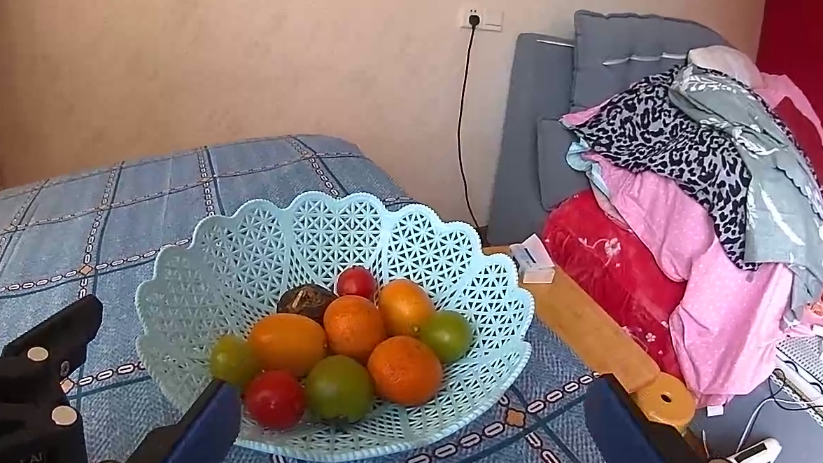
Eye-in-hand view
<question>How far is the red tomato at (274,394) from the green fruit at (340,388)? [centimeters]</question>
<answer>3.2 centimeters</answer>
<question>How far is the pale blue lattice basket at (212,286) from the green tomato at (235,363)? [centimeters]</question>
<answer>8.0 centimeters</answer>
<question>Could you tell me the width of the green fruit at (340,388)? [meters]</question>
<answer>0.034 meters</answer>
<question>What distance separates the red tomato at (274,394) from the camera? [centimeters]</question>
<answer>18.9 centimeters</answer>
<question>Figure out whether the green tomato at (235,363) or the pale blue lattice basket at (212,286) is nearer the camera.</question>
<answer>the green tomato</answer>
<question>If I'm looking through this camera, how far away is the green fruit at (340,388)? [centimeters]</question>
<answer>19.9 centimeters</answer>
